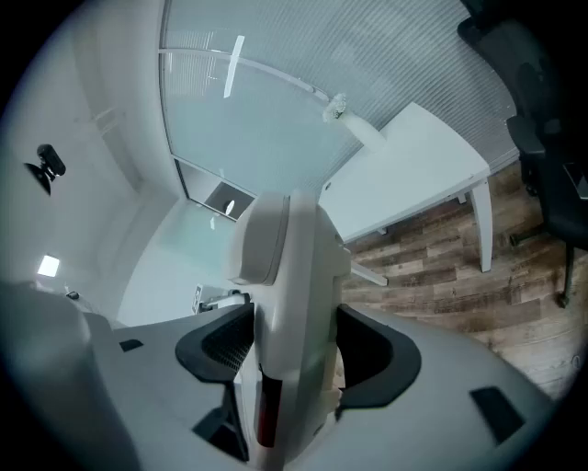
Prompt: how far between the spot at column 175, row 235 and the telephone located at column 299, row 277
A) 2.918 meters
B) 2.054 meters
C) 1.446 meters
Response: B) 2.054 meters

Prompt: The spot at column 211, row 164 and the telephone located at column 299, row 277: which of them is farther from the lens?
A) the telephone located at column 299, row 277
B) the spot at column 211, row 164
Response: B) the spot at column 211, row 164

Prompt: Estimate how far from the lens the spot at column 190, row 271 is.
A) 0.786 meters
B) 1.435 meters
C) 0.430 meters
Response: B) 1.435 meters

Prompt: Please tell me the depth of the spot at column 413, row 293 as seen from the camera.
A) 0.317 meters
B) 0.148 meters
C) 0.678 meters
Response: C) 0.678 meters

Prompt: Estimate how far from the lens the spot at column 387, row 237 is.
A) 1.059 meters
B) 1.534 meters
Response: A) 1.059 meters

